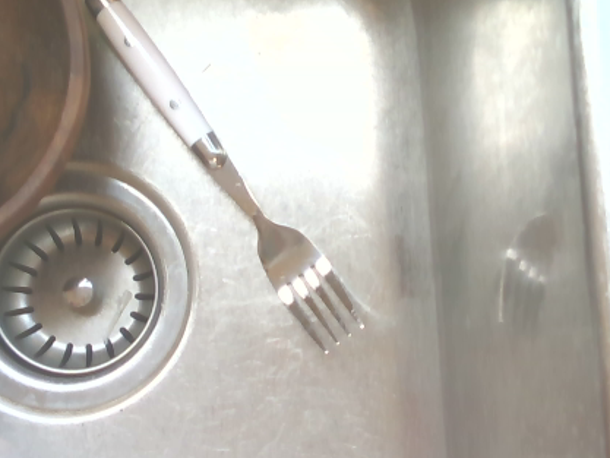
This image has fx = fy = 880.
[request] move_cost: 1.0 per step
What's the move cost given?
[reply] 1.0 per step
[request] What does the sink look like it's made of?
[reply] Stainless steel
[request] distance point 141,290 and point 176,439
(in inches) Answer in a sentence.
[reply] My estimate is 2.8 in.
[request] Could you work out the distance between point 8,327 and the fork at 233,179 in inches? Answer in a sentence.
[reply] That's roughly 4.9 in.
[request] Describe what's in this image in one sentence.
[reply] A fork with a pale riveted handle lies in a metal sink beside a round drain strainer, with part of a brown round object at the upper left.
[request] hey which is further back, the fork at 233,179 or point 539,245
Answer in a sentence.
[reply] The fork at 233,179 lies farther out.
